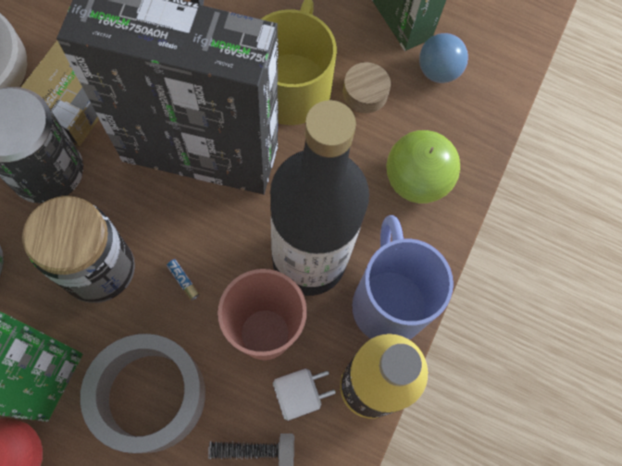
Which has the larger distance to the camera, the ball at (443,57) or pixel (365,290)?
The ball at (443,57).
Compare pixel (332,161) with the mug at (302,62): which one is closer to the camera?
Pixel (332,161).
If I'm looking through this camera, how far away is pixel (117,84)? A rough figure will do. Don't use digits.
Fifty-five centimetres.
